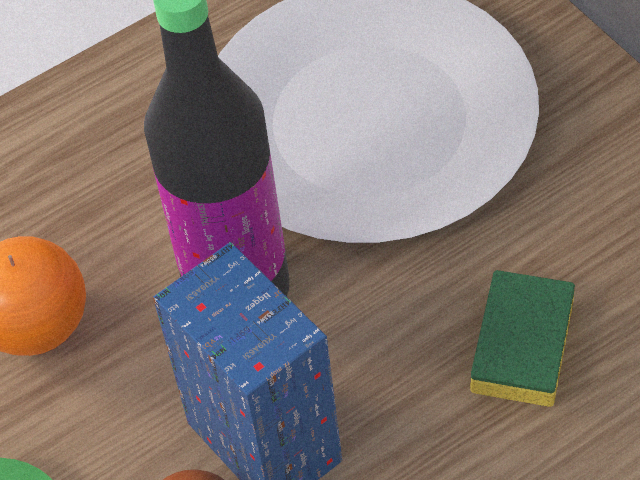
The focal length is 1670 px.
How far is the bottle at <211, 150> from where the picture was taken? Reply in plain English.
Maybe 1018 mm.
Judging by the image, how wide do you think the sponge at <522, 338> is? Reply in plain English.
57 mm or so.
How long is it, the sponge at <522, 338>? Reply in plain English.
Maybe 90 mm.
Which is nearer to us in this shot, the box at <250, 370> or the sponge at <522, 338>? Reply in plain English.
The box is in front.
